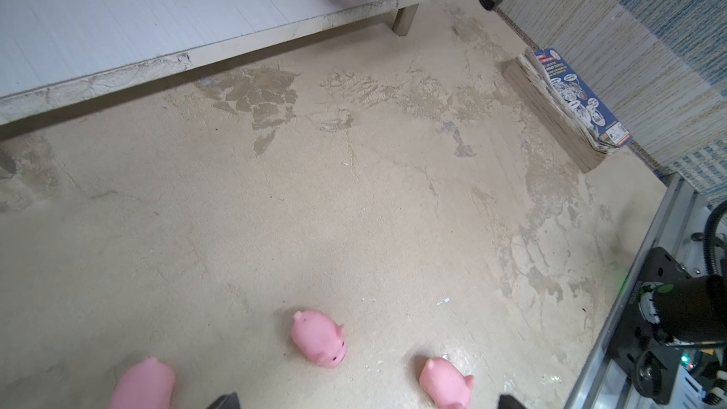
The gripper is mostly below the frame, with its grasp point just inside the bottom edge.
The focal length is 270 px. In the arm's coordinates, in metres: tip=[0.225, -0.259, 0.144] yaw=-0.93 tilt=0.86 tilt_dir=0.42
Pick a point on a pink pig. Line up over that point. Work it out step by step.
Pink pig: at (316, 335)
Spot straight below the gripper: (325, 362)
Error right in the picture ≈ -0.008 m
Error up in the picture ≈ 0.018 m
Picture right, in the arm's axes = (cos(yaw), sin(yaw)) = (cos(-0.93), sin(-0.93)) = (0.598, -0.802)
Picture up, in the arm's axes = (-sin(yaw), cos(yaw)) = (0.802, 0.598)
Move = error right × picture right + error up × picture up = -0.008 × (0.598, -0.802) + 0.018 × (0.802, 0.598) = (0.010, 0.017) m
New position = tip + move = (0.225, -0.259) + (0.010, 0.017) = (0.235, -0.242) m
Distance to move = √(0.010² + 0.017²) = 0.01972 m
Already lined up (within 0.02 m)? 0.01972 < 0.02, so yes
